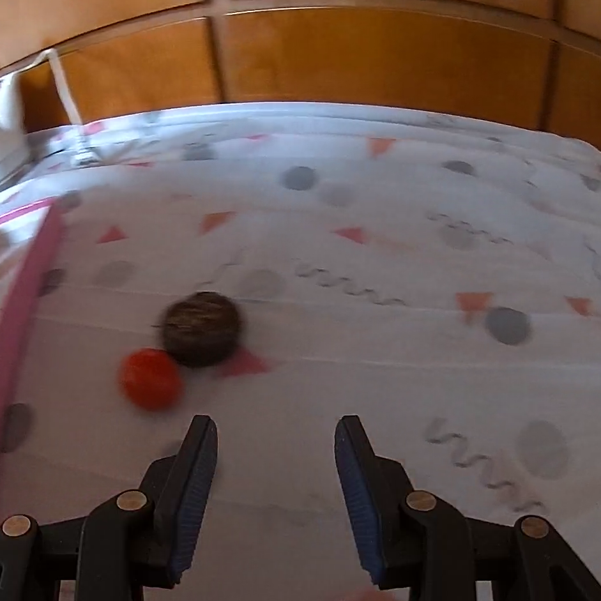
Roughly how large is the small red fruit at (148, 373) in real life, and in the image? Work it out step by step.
Actual size ≈ 3.0 cm
Edges: (143, 349), (156, 411)
Size in the image = √((156 - 143)² + (411 - 349)²) = 63 px
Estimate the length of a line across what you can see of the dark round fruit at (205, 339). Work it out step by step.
Actual size ≈ 3.9 cm
Edges: (184, 297), (218, 364)
Size in the image = √((218 - 184)² + (364 - 297)²) = 75 px
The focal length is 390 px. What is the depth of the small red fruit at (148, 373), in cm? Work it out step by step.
Distance from the camera = focal length · actual size / size in the image = 390 · 3.0 / 63 = 18.6 cm
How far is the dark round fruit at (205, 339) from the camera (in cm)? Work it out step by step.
Distance from the camera = focal length · actual size / size in the image = 390 · 3.9 / 75 = 20.3 cm
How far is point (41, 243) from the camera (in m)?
0.255
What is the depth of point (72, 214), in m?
0.320
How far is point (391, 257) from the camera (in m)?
0.247
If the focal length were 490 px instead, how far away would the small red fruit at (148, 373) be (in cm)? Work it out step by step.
Distance from the camera = focal length · actual size / size in the image = 490 · 3.0 / 63 = 23.3 cm
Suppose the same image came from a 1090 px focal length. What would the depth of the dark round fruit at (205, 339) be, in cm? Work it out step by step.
Distance from the camera = focal length · actual size / size in the image = 1090 · 3.9 / 75 = 56.7 cm
